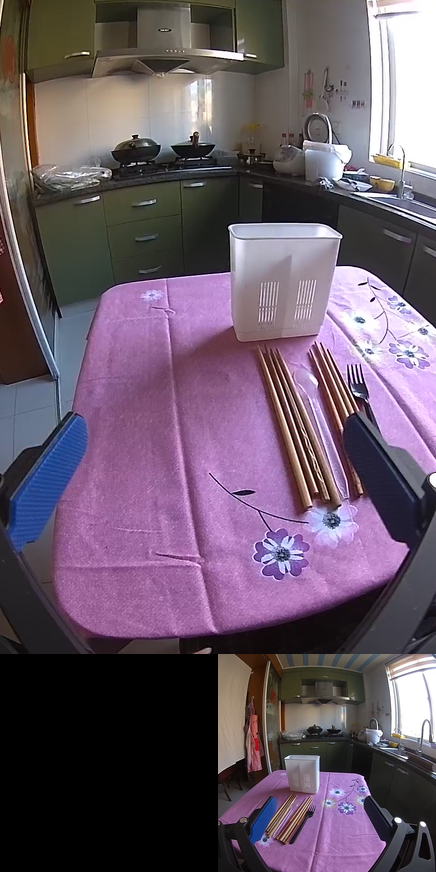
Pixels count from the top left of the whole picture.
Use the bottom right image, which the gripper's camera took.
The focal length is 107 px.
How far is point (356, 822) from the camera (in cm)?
30.0
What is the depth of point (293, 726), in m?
2.23
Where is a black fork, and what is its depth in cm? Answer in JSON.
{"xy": [305, 820], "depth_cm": 31.3}
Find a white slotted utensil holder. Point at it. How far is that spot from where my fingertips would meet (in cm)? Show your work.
Where the fingertips would meet: pixel (319, 797), depth ≈ 12.9 cm
White slotted utensil holder: pixel (302, 773), depth ≈ 43.2 cm
Ahead = object depth − fingertip depth = 43.2 − 12.9 = 30.3 cm
Right of the fingertips ≈ -6.6 cm
Down from the fingertips ≈ -1.5 cm
Distance = √(ahead² + right² + down²) = √(30.3² + (-6.6)² + (-1.5)²) = 31.0 cm
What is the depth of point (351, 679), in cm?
160.2
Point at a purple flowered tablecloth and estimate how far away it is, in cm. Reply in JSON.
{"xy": [337, 835], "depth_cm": 25.8}
